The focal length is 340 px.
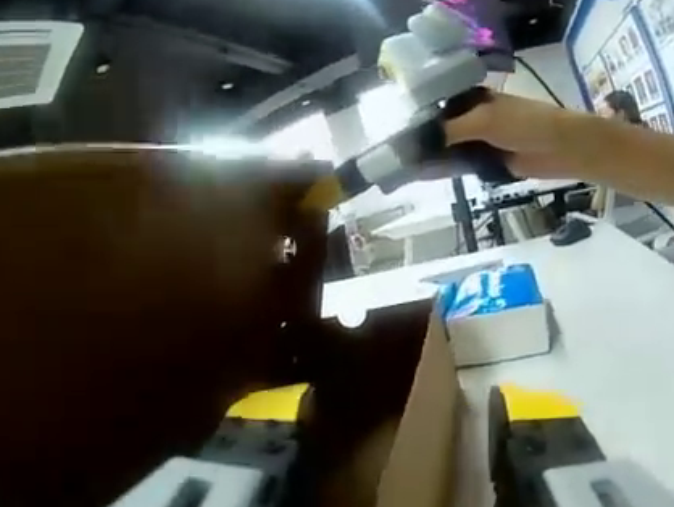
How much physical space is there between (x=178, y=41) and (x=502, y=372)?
3566 millimetres

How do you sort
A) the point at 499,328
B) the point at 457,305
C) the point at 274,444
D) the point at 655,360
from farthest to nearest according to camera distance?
the point at 457,305 > the point at 499,328 > the point at 655,360 > the point at 274,444

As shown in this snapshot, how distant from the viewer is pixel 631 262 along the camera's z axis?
372 mm

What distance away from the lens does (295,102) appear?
4.676m

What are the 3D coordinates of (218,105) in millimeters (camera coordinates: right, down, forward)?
(-1602, -1871, 4002)

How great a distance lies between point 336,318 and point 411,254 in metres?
2.289

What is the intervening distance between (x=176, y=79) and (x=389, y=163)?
387.3cm

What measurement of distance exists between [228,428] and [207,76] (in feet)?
13.516

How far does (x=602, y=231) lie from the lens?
22.29 inches

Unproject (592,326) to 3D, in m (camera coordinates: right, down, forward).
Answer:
(0.263, 0.081, 0.281)

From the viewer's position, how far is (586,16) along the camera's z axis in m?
2.423

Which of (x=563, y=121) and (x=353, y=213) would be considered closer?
(x=563, y=121)

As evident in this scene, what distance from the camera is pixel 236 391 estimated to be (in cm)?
24.7

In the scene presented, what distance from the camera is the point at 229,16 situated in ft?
8.468

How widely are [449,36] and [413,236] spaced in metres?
2.293

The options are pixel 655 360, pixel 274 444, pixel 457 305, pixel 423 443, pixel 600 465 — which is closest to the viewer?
pixel 600 465

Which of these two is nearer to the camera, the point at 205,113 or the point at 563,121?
the point at 563,121

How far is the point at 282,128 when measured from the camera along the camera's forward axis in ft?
16.885

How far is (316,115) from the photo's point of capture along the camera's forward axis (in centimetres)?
491.4

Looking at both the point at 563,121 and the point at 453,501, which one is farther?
the point at 563,121

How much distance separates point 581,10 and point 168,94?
4.775m

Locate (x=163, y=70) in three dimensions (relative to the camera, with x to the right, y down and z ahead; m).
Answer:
(-1.860, -1.812, 2.842)

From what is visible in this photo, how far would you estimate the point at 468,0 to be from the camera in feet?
2.771
